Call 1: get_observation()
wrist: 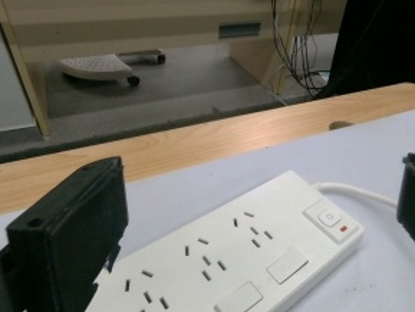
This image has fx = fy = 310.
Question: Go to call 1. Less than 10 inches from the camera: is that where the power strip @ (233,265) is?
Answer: Yes.

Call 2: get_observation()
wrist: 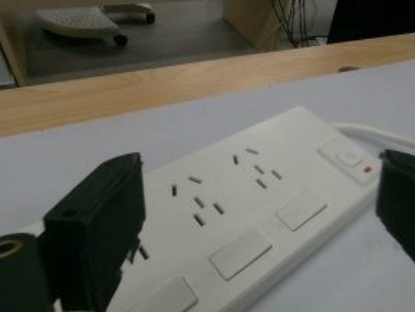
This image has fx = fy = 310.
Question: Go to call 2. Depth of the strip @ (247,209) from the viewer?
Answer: 6.6 inches from the camera.

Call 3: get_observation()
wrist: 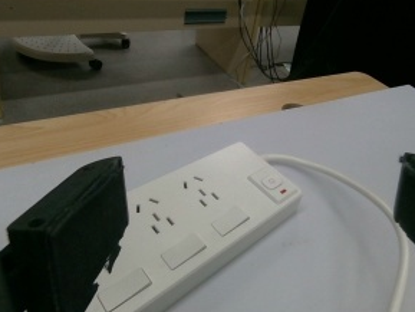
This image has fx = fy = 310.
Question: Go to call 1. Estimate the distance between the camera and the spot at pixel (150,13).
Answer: Looks like 48.5 inches.

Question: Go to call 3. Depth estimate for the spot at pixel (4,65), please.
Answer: The spot at pixel (4,65) sits about 64.8 inches away.

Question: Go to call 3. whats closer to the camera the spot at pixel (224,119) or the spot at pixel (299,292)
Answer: The spot at pixel (299,292) is closer to the camera.

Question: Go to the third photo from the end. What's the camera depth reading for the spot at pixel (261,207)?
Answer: Its depth is about 10.0 inches.

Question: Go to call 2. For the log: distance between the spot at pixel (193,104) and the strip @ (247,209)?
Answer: Estimated: 5.2 inches.

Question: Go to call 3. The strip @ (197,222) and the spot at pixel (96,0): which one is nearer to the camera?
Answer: The strip @ (197,222), it seems.

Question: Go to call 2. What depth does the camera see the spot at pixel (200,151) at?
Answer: Roughly 7.8 inches.

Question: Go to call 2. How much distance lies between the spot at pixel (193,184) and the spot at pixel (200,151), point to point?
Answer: Approximately 1.1 inches.

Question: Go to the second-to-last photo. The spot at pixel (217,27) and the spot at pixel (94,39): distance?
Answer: That's roughly 28.2 inches.

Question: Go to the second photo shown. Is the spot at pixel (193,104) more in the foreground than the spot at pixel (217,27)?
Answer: Yes.

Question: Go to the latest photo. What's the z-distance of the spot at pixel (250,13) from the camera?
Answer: Somewhere near 58.3 inches.

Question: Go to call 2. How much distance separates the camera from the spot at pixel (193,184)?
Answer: Maybe 7.0 inches.

